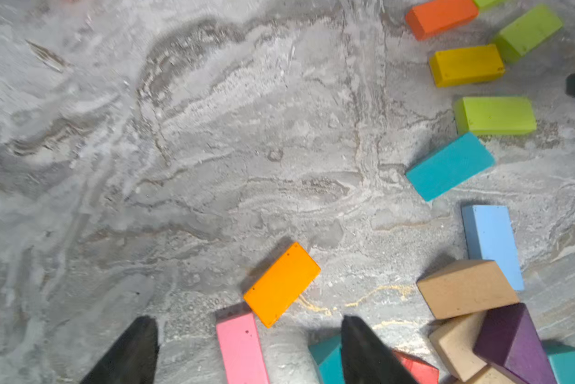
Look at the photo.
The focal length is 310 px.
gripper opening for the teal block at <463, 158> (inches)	1.2
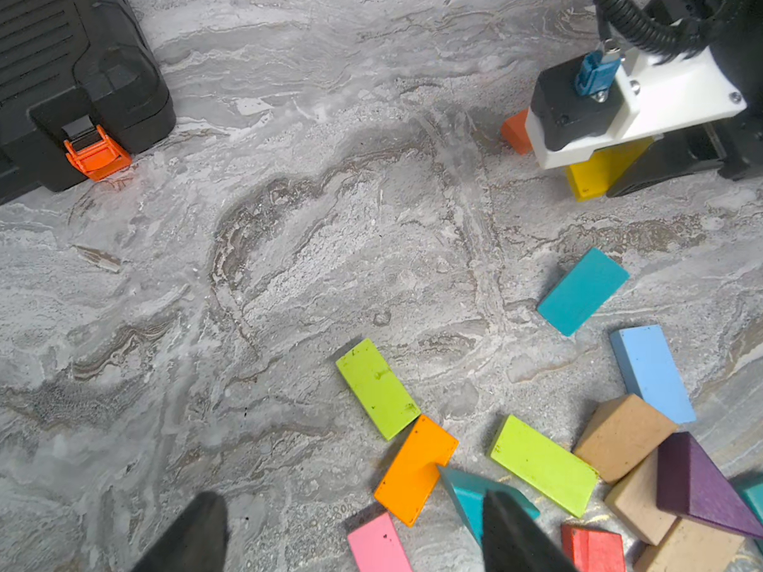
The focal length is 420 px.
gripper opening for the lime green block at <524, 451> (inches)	1.2
